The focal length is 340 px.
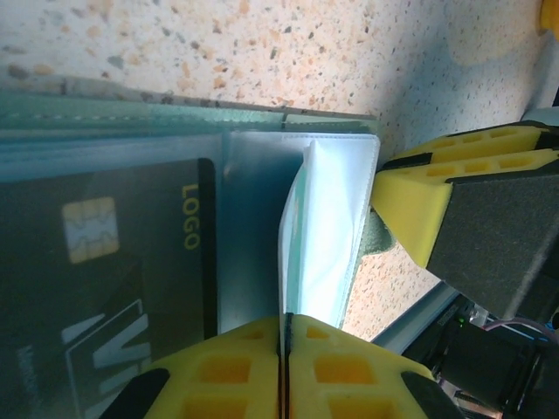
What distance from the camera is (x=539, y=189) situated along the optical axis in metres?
0.10

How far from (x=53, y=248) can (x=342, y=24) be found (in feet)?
0.34

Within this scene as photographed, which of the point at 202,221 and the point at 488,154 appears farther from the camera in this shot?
the point at 488,154

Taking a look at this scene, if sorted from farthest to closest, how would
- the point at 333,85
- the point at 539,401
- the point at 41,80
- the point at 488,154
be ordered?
the point at 539,401
the point at 488,154
the point at 333,85
the point at 41,80

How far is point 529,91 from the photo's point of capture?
327 mm

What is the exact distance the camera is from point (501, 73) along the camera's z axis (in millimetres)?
246

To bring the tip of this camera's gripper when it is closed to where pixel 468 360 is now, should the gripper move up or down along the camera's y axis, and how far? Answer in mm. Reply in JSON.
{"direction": "down", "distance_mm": 105}

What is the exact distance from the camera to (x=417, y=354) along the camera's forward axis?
29.5cm

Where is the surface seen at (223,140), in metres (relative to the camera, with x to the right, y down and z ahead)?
(-0.015, -0.018, 0.088)

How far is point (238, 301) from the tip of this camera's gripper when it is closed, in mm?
22

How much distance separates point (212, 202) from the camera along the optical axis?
0.298 feet

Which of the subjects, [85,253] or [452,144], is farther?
[452,144]

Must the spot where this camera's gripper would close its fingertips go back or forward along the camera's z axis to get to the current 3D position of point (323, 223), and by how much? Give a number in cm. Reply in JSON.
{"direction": "forward", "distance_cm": 3.3}

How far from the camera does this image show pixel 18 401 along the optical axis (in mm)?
71

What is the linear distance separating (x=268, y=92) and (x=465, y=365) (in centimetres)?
32.7

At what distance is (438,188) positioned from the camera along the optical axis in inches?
4.58

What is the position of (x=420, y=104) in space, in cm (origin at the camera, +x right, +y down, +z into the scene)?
(7.0, -5.2, 16.7)

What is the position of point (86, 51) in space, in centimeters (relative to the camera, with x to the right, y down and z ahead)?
(-3.6, -2.9, 6.2)

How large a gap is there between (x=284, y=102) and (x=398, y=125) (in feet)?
0.26

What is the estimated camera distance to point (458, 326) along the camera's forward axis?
0.33 m

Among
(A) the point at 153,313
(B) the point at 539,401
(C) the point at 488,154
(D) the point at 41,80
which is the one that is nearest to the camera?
(D) the point at 41,80

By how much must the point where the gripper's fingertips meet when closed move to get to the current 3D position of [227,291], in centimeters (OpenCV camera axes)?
(-1.7, -0.9, 1.2)

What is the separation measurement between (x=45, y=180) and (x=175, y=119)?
29mm

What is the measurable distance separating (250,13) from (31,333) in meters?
0.09

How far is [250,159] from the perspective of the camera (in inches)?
3.75

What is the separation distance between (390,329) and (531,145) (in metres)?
0.16

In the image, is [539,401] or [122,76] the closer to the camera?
[122,76]
